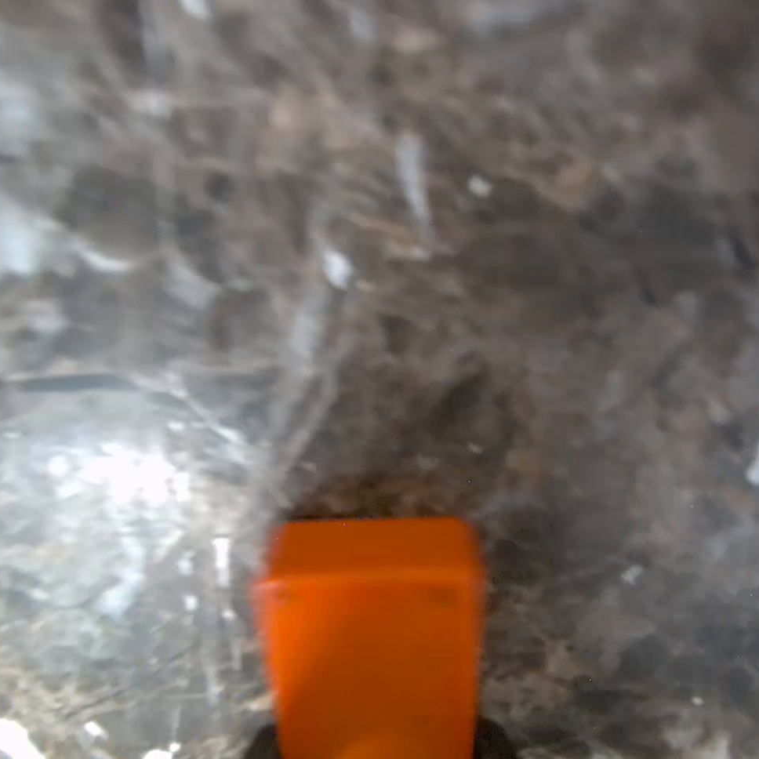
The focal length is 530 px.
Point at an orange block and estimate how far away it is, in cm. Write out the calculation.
Location: (371, 591)
Endpoints: (275, 710), (476, 710)
Size in pixels = 476 - 275 = 201 px
True size ≈ 2.9 cm
Distance from the camera = focal length · true size / size in pixels = 530 · 2.9 / 201 = 7.6 cm
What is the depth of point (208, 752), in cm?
9.9
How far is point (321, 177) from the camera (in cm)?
6.4
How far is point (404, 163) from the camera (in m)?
0.063
